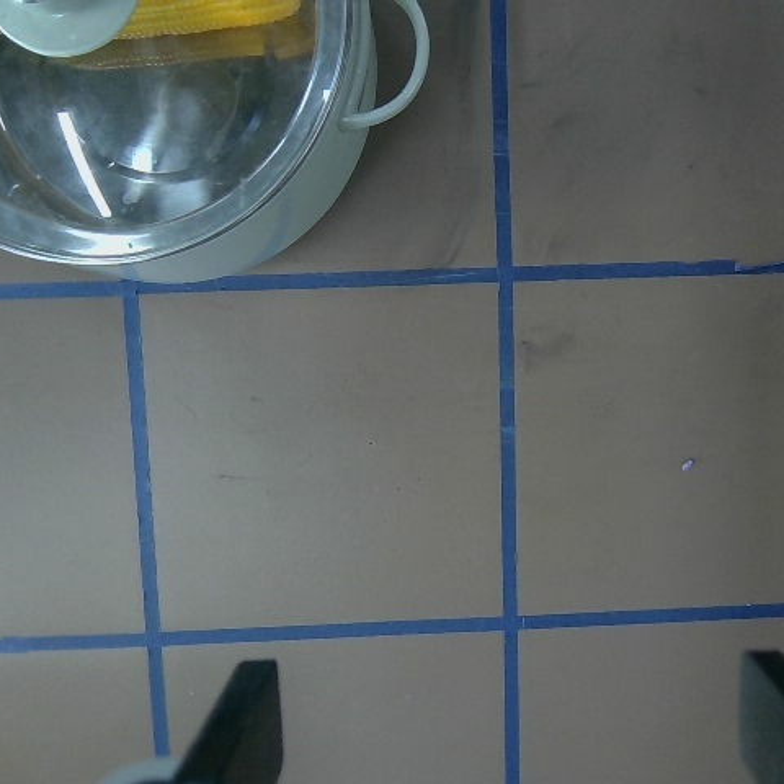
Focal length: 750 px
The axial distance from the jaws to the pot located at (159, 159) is 28.8cm.
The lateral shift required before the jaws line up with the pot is 17.8cm left.
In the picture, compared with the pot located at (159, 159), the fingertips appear lower.
